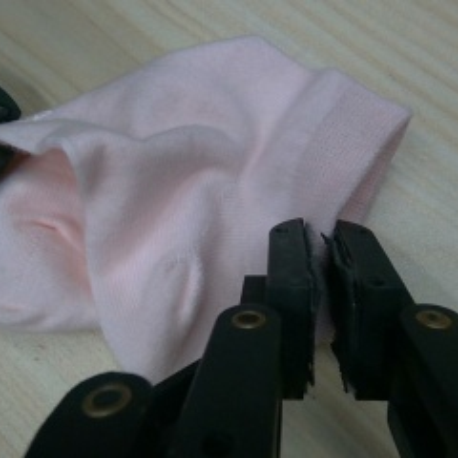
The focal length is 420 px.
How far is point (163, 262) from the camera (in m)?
0.102
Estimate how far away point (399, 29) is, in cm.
13.6
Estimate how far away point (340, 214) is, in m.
0.097
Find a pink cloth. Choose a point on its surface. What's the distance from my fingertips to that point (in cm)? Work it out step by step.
Where the fingertips would meet: at (314, 252), depth ≈ 11.2 cm
Pink cloth: at (229, 142), depth ≈ 11.3 cm
Forward = object depth - fingertip depth = 11.3 - 11.2 = 0.1 cm
Right of the fingertips ≈ -2.3 cm
Down from the fingertips ≈ -3.0 cm
Straight-line distance = √(forward² + right² + down²) = √(0.1² + (-2.3)² + (-3.0)²) = 3.8 cm
